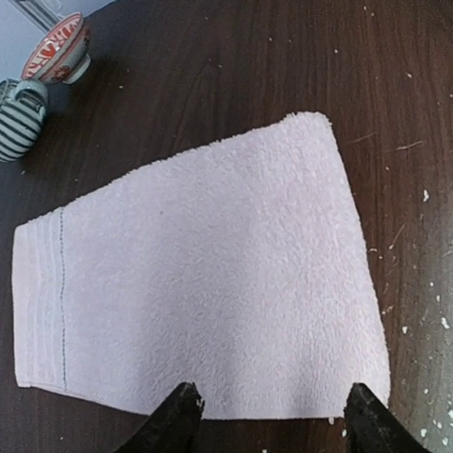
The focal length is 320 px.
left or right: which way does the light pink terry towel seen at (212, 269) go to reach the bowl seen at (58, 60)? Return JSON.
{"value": "left"}
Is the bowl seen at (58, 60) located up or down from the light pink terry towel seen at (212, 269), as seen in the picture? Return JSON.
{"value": "up"}
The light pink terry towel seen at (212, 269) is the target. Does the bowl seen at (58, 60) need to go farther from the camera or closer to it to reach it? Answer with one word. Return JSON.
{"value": "closer"}
